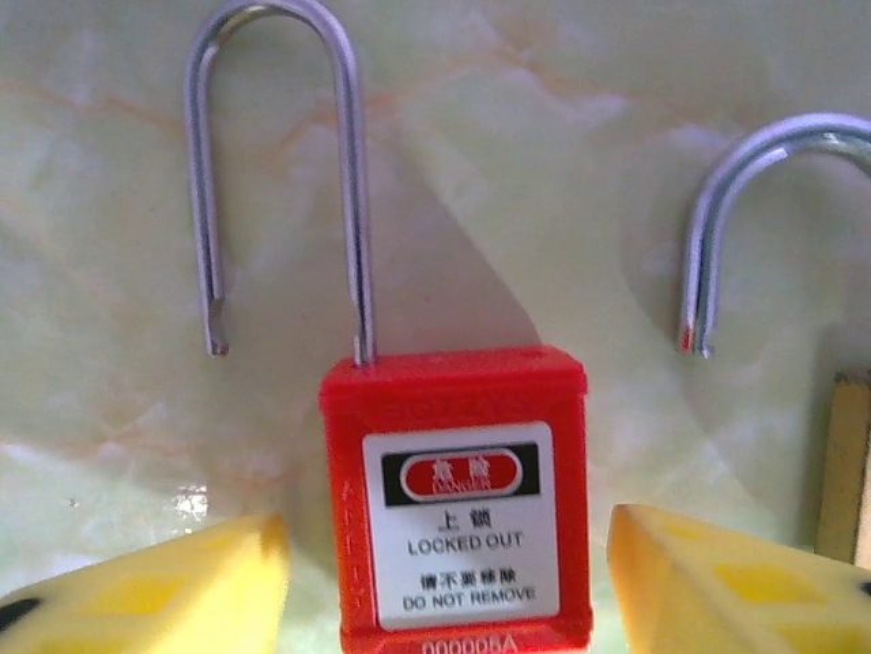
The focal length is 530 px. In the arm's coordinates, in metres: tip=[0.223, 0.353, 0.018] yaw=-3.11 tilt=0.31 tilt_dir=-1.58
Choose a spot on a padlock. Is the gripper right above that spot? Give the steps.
Padlock: at (457, 457)
Where the gripper would land: (449, 535)
Offset right in the image ≈ 0.002 m
Offset up in the image ≈ 0.019 m
Image right, in the arm's axes = (cos(yaw), sin(yaw)) = (cos(-3.11), sin(-3.11)) = (-1.000, -0.032)
Image up, in the arm's axes = (-sin(yaw), cos(yaw)) = (0.032, -1.000)
Move = offset right × image right + offset up × image up = 0.002 × (-1.000, -0.032) + 0.019 × (0.032, -1.000) = (-0.001, -0.019) m
Target = tip + move = (0.223, 0.353) + (-0.001, -0.019) = (0.222, 0.334) m
Length of the move = √((-0.001)² + (-0.019)²) = 0.019 m
Lined up (within 0.02 m)? 0.019 < 0.02, so yes
